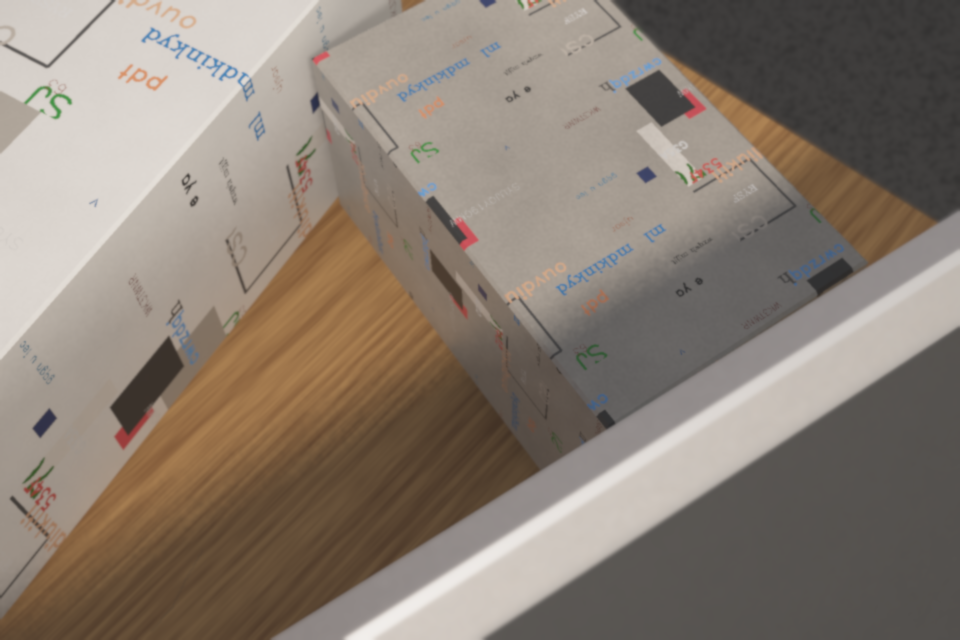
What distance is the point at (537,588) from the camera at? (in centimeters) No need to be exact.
13 cm

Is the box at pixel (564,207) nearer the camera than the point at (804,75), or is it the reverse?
The box at pixel (564,207)

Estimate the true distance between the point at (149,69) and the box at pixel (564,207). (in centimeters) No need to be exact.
10 cm

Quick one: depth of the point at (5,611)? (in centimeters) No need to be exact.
30 cm

